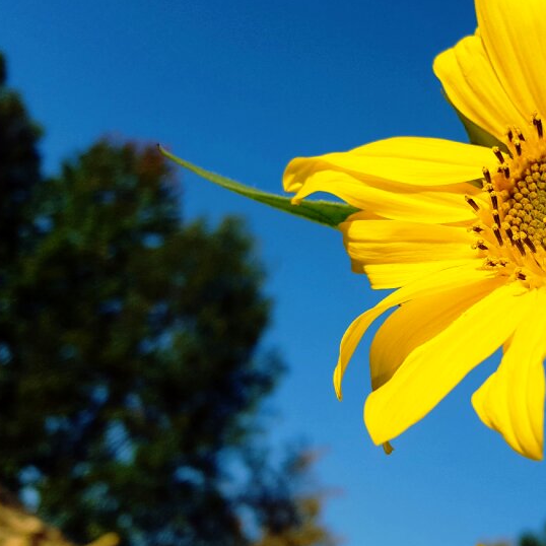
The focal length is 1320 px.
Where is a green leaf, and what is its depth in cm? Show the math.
Location: (275, 200)
Edges: (157, 147), (344, 220)
Span in the image = √((344 − 157)² + (220 − 147)²) = 201 px
Actual span ≈ 4.1 cm
Distance = focal length × actual span ÷ span in the image = 1320 × 4.1 ÷ 201 = 26.9 cm
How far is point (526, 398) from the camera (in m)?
0.233
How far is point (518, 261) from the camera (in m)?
0.269
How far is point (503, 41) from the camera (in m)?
0.288
